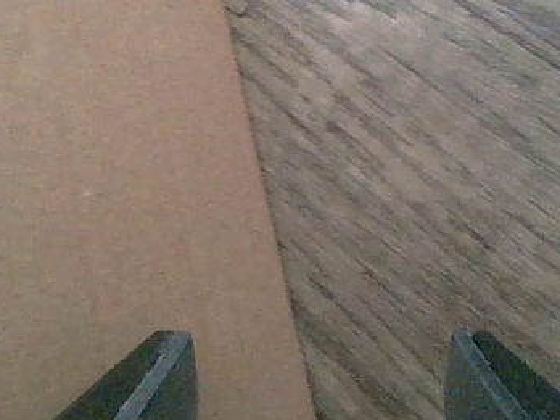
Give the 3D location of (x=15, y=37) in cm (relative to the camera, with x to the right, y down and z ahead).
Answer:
(-4.0, -2.6, 9.3)

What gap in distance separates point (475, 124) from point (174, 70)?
0.184ft

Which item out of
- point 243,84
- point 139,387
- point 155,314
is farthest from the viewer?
point 243,84

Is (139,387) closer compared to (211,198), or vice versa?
(139,387)

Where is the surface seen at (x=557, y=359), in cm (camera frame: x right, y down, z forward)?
(4.1, 2.2, 9.2)

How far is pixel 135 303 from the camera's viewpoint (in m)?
0.097

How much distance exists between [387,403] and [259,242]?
37mm

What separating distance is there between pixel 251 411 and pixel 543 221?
0.057 meters

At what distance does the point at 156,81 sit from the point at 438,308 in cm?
6.3

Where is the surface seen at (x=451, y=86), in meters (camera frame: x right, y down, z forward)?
(0.028, -0.020, 0.100)

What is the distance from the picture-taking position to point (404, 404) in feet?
0.367

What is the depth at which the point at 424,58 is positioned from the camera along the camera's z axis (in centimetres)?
10.3

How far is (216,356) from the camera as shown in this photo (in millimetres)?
108

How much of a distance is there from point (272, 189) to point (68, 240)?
4.9 cm

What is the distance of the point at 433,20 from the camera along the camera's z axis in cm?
10.1

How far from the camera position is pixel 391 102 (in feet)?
0.354

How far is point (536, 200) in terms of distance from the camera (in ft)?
0.301

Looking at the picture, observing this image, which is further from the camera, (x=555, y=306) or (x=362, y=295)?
(x=362, y=295)

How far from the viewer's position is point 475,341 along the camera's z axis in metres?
0.090

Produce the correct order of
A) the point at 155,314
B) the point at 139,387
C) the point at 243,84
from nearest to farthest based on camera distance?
1. the point at 139,387
2. the point at 155,314
3. the point at 243,84

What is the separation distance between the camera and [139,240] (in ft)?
0.331

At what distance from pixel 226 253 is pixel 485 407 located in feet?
0.171

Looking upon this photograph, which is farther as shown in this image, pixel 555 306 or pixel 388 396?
pixel 388 396
